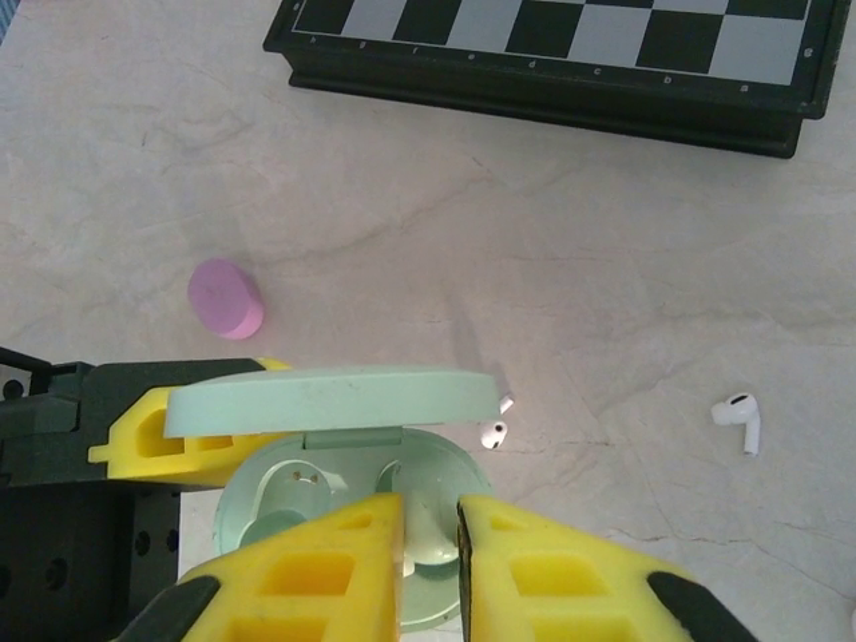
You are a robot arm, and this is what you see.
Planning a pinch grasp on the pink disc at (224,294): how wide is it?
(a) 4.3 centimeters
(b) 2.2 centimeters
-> (a)
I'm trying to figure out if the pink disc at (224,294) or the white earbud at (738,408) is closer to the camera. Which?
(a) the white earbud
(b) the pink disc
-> (a)
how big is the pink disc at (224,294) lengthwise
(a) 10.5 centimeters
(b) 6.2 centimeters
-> (b)
